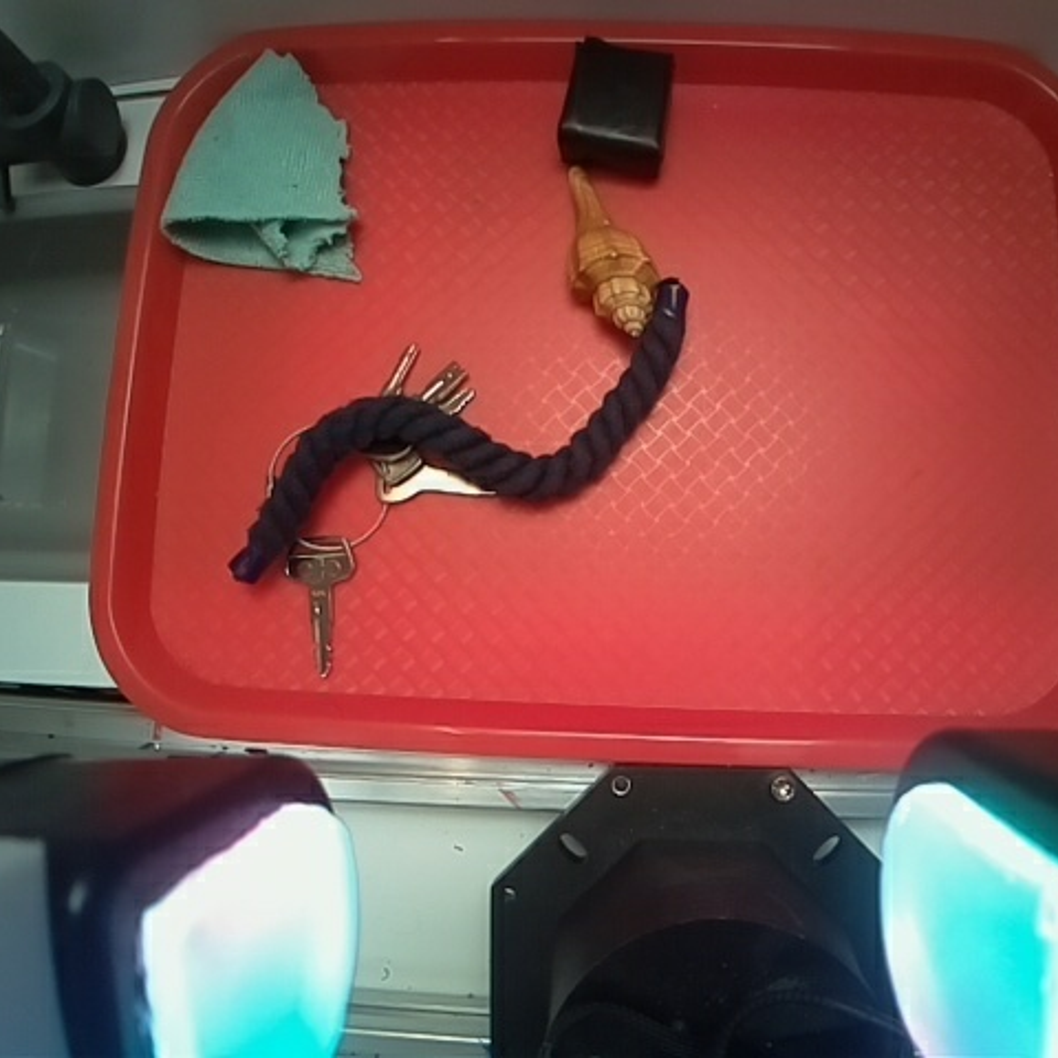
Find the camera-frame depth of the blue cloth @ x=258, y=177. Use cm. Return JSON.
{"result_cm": 29.2}
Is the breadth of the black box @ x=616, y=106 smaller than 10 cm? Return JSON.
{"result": true}
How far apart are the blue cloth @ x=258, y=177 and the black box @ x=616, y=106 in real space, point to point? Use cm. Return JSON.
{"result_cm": 15.1}
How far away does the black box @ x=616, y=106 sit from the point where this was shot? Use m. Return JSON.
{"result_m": 0.291}
